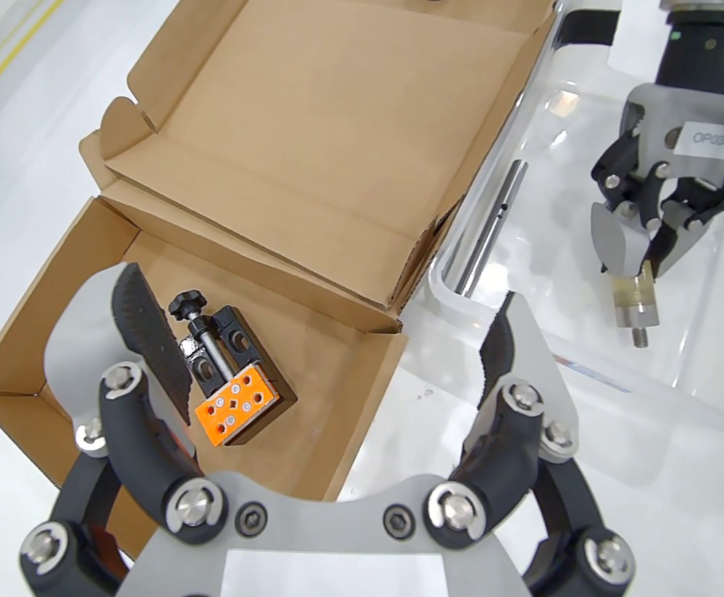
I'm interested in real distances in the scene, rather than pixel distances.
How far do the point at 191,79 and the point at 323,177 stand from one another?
0.672 ft

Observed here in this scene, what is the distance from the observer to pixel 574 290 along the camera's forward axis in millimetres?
295

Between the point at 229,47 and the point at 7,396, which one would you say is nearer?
the point at 7,396

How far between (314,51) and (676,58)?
282 millimetres

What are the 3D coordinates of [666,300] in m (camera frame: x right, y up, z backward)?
(0.235, -0.001, -0.286)

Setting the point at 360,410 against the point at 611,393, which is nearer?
the point at 360,410

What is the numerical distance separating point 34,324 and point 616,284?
1.614 feet

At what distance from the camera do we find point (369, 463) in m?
0.275

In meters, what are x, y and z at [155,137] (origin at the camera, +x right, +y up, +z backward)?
(-0.213, 0.167, -0.327)

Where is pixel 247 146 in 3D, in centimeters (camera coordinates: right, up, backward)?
(-10.8, 14.4, -31.3)

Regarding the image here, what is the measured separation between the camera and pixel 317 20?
331 mm

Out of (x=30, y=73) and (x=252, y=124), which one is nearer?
(x=252, y=124)

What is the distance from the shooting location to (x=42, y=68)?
4.881 ft

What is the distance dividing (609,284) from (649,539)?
179 mm

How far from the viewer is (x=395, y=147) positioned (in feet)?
0.947

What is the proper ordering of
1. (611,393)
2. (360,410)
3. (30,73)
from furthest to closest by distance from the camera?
(30,73)
(611,393)
(360,410)

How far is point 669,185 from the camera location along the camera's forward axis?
22.8cm

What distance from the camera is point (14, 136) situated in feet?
4.526

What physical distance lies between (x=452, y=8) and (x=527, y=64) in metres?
0.230

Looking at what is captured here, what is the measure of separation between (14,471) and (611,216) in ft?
1.833

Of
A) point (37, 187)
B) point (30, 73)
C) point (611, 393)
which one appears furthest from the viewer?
point (30, 73)

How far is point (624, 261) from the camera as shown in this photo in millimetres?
234

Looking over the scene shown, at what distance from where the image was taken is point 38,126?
1.379 meters
